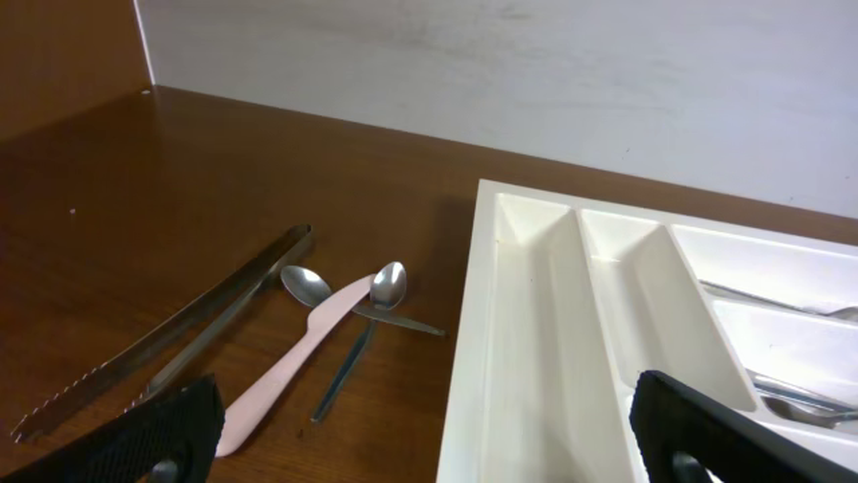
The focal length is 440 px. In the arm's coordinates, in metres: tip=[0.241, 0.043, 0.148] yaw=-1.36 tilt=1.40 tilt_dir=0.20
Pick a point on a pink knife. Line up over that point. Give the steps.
Pink knife: pixel (246, 411)
Going straight down, the gripper lands: below the image
Offset right in the image ≈ -0.089 m
Offset up in the image ≈ 0.087 m
Image right, in the arm's axes = (cos(yaw), sin(yaw)) = (cos(-1.36), sin(-1.36)) = (0.209, -0.978)
Image up, in the arm's axes = (-sin(yaw), cos(yaw)) = (0.978, 0.209)
Move = offset right × image right + offset up × image up = -0.089 × (0.209, -0.978) + 0.087 × (0.978, 0.209) = (0.066, 0.105) m
Target = tip + move = (0.241, 0.043) + (0.066, 0.105) = (0.307, 0.148) m
Length of the move = √(0.066² + 0.105²) = 0.124 m
Already lined up (within 0.02 m)? 0.124 ≥ 0.02, so no
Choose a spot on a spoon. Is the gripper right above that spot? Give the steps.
Spoon: pixel (389, 282)
Going straight down, the gripper lands: below the image
Offset right in the image ≈ -0.015 m
Offset up in the image ≈ 0.192 m
Image right, in the arm's axes = (cos(yaw), sin(yaw)) = (cos(-1.36), sin(-1.36)) = (0.209, -0.978)
Image up, in the arm's axes = (-sin(yaw), cos(yaw)) = (0.978, 0.209)
Move = offset right × image right + offset up × image up = -0.015 × (0.209, -0.978) + 0.192 × (0.978, 0.209) = (0.185, 0.055) m
Target = tip + move = (0.241, 0.043) + (0.185, 0.055) = (0.426, 0.098) m
Length of the move = √(0.185² + 0.055²) = 0.193 m
Lined up (within 0.02 m)? 0.193 ≥ 0.02, so no
